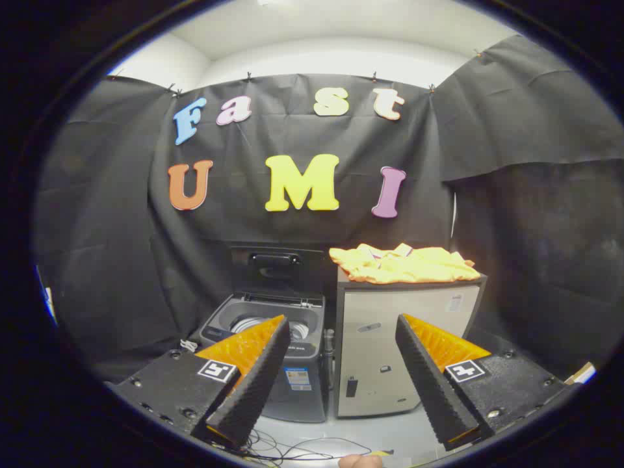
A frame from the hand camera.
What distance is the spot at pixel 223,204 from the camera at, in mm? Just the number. 1041
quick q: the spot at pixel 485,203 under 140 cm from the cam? yes
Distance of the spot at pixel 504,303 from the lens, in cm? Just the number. 52.2
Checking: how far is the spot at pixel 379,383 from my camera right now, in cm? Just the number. 47.2
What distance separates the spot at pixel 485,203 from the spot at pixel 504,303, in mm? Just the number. 505
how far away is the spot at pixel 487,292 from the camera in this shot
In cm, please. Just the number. 63.3
